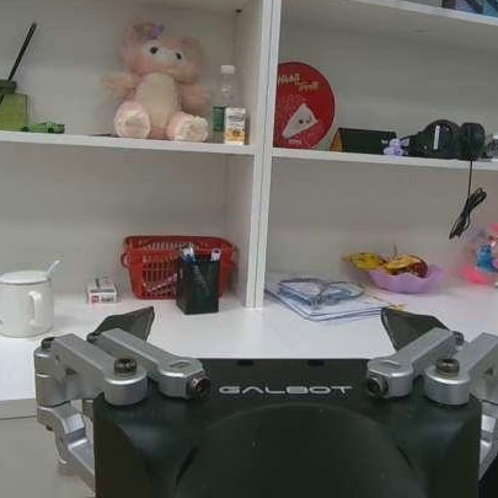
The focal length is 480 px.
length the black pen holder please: 4.6 inches
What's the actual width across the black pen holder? 3.3 inches
